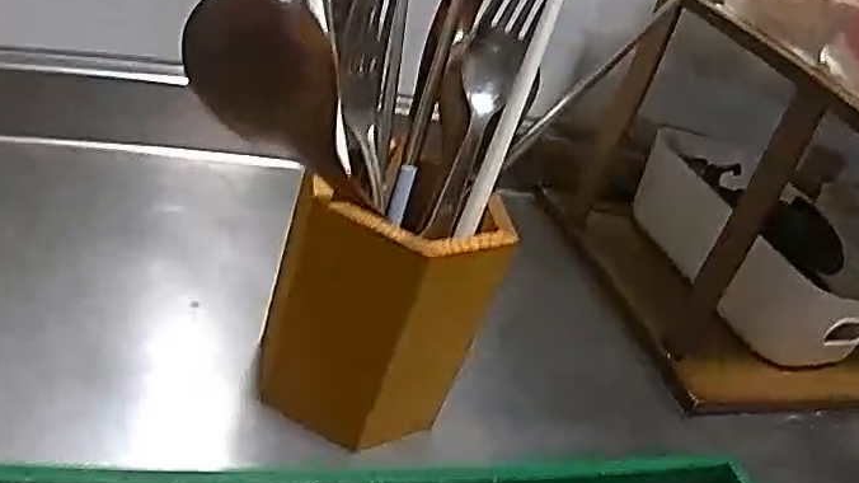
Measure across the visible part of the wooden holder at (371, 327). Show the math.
True size ≈ 8.2 cm
Edge pixels: (275, 286), (474, 336)
Size in pixels = √((474 − 275)² + (336 − 286)²) = 205 px
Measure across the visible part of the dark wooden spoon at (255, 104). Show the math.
True size ≈ 3.9 cm
Edge pixels: (212, 114), (337, 86)
Size in pixels = √((337 − 212)² + (114 − 86)²) = 128 px
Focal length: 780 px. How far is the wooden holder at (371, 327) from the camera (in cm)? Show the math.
Distance = focal length × true size ÷ size in pixels = 780 × 8.2 ÷ 205 = 31.2 cm
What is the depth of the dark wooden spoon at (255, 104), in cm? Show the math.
Distance = focal length × true size ÷ size in pixels = 780 × 3.9 ÷ 128 = 23.8 cm
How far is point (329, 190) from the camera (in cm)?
28.1
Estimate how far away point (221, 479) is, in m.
0.24
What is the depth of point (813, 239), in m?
0.43
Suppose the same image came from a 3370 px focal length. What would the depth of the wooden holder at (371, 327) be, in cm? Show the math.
Distance = focal length × true size ÷ size in pixels = 3370 × 8.2 ÷ 205 = 134.8 cm
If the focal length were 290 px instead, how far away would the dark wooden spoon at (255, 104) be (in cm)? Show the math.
Distance = focal length × true size ÷ size in pixels = 290 × 3.9 ÷ 128 = 8.8 cm
